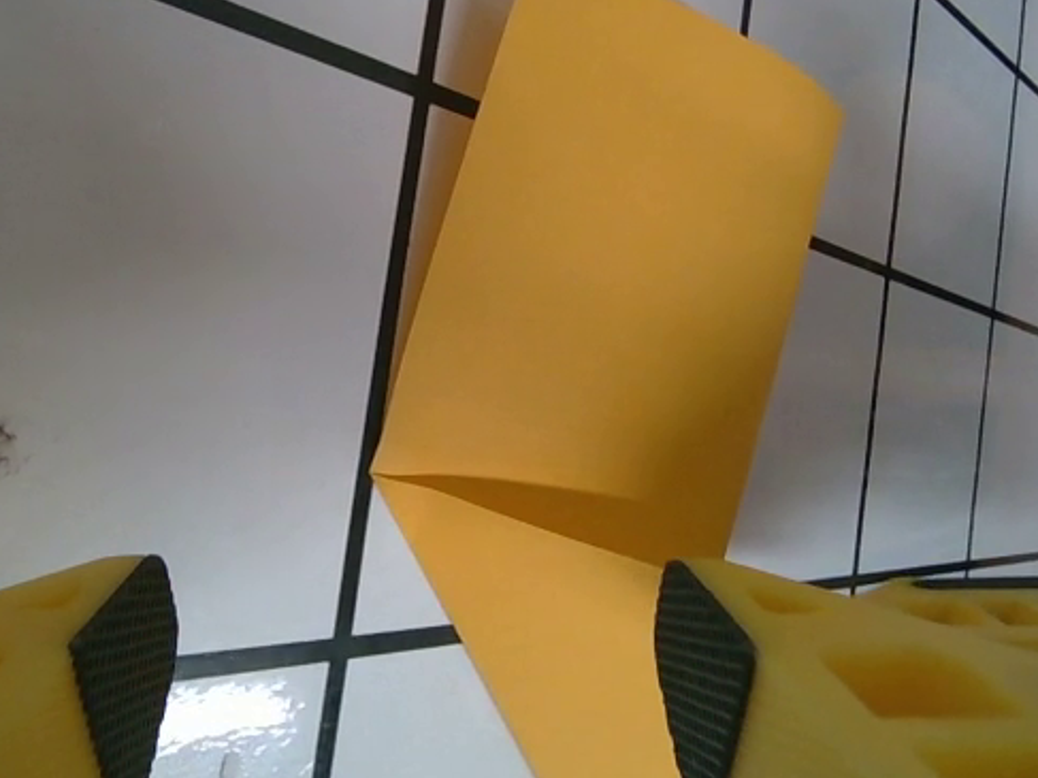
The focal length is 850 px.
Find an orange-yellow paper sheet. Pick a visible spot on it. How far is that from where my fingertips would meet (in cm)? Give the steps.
Where the fingertips would meet: pixel (415, 595), depth ≈ 9.4 cm
Orange-yellow paper sheet: pixel (593, 346), depth ≈ 18.1 cm
Ahead = object depth − fingertip depth = 18.1 − 9.4 = 8.7 cm
Right of the fingertips ≈ 3.9 cm
Down from the fingertips ≈ -2.2 cm
Distance = √(ahead² + right² + down²) = √(8.7² + 3.9² + (-2.2)²) = 9.8 cm
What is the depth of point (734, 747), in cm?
7.3
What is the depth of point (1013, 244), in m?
0.348
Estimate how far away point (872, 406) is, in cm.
27.2
